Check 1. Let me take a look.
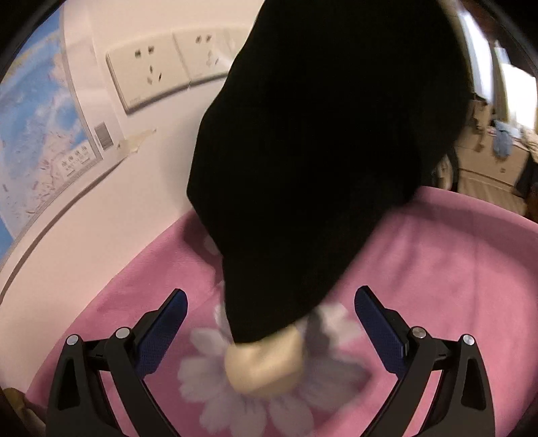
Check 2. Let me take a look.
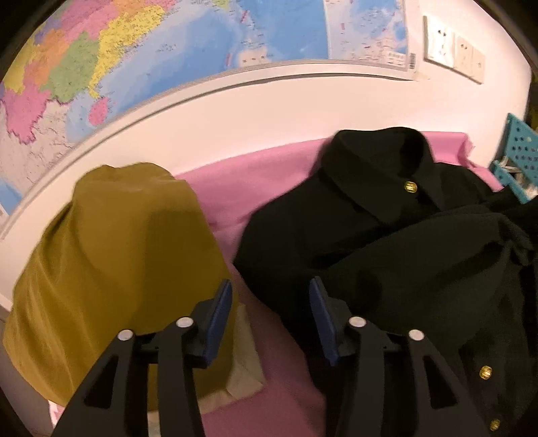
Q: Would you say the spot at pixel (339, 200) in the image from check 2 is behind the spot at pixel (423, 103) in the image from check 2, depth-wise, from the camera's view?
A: No.
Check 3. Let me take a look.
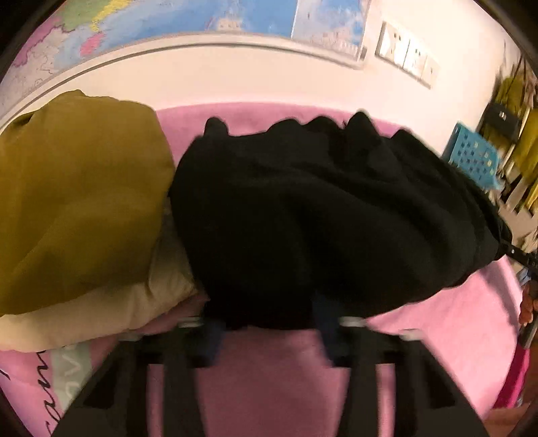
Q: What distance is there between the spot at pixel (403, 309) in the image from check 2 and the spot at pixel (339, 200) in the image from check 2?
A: Roughly 13.3 centimetres in a straight line.
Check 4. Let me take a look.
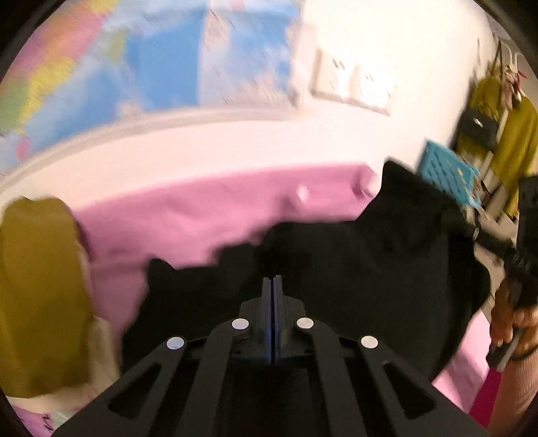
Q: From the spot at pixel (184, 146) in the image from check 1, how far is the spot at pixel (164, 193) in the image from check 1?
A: Just about 6.0 centimetres.
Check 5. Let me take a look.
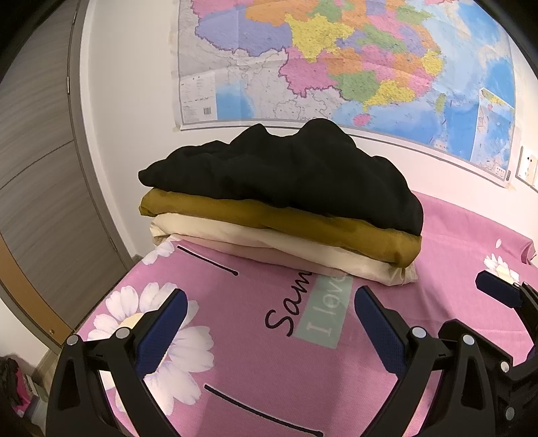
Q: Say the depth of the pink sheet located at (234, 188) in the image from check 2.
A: About 29.3 centimetres.
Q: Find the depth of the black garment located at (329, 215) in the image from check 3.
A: Roughly 10.5 centimetres from the viewpoint.
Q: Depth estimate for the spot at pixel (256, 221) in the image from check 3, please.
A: Roughly 10.4 centimetres.
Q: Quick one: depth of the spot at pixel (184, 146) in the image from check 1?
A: The spot at pixel (184, 146) in the image from check 1 sits about 21.5 centimetres away.
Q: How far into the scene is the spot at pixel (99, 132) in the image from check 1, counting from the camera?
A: Estimated at 13.6 centimetres.
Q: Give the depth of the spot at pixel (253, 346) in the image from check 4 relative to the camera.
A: Looks like 6.6 centimetres.
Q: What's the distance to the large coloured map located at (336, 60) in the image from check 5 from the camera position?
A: That's 28.4 centimetres.
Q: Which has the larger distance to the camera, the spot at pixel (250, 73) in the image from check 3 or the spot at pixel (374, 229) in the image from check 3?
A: The spot at pixel (250, 73) in the image from check 3 is the more distant one.
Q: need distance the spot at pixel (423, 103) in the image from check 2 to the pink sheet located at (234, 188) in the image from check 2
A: They're about 38.8 centimetres apart.
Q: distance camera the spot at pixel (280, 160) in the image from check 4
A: It's about 35.8 centimetres away.
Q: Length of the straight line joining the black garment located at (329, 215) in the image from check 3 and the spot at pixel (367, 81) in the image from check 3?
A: It's about 38.9 centimetres.
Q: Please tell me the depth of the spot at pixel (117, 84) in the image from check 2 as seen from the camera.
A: Approximately 16.2 centimetres.
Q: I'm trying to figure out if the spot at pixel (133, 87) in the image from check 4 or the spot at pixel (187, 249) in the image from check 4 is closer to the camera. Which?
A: The spot at pixel (133, 87) in the image from check 4 is nearer.
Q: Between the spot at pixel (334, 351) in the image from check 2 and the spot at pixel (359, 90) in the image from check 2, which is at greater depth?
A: The spot at pixel (359, 90) in the image from check 2 lies farther out.
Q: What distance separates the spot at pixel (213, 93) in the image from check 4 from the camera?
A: The depth is 22.9 centimetres.
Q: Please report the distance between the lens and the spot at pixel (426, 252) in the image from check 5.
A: The spot at pixel (426, 252) in the image from check 5 sits about 26.7 centimetres away.
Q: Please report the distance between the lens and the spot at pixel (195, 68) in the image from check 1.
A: Somewhere near 18.5 centimetres.
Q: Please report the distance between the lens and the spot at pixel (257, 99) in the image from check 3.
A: Roughly 28.5 centimetres.
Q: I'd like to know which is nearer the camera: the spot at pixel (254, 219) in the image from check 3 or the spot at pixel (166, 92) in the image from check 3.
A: The spot at pixel (254, 219) in the image from check 3 is in front.
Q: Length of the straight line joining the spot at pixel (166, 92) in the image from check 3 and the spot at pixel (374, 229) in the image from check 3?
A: Just about 30.3 centimetres.
